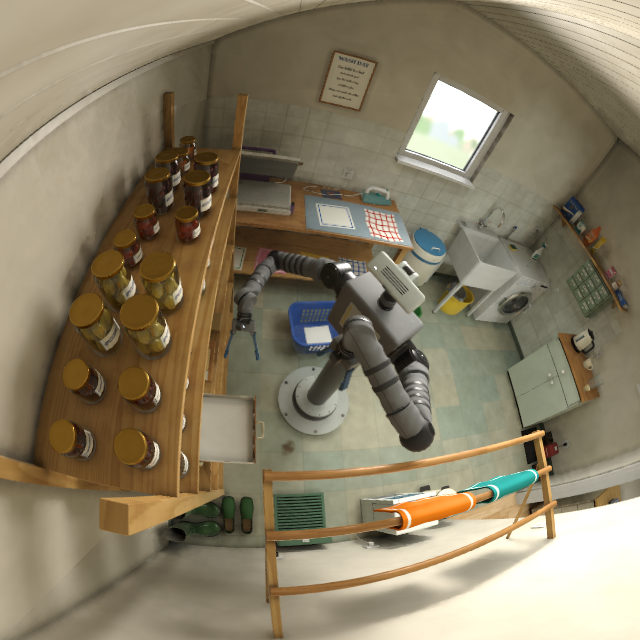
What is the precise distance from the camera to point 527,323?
9.622 feet

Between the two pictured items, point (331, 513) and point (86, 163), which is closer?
point (86, 163)

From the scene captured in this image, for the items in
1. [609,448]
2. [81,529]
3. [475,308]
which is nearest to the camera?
[81,529]

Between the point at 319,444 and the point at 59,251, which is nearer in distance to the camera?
the point at 59,251

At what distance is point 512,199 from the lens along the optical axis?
231.9 centimetres

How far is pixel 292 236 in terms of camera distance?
2.60 meters

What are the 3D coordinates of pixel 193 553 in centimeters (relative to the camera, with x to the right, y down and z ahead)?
(-72.3, 133.4, 119.1)

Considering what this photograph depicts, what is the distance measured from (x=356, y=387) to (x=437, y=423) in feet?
2.65

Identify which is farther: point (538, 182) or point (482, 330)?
point (482, 330)

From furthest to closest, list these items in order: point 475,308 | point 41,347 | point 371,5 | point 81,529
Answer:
point 475,308
point 371,5
point 81,529
point 41,347

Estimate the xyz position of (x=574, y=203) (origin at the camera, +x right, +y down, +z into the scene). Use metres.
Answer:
(2.648, -1.212, 2.064)

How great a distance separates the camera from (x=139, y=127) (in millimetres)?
765

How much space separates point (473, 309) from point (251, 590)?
318.3 cm

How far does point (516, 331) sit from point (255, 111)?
361.9 cm

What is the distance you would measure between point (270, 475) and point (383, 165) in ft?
7.42

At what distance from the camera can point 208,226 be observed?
0.84 meters

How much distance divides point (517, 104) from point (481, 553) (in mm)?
2912

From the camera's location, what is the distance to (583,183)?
2000 millimetres

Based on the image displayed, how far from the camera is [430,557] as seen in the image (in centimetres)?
99.4

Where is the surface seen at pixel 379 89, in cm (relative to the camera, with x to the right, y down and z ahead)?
(40.6, -157.4, 154.3)

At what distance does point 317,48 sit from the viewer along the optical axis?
1283mm

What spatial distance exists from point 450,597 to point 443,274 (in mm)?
3294

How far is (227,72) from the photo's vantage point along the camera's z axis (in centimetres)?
136.3
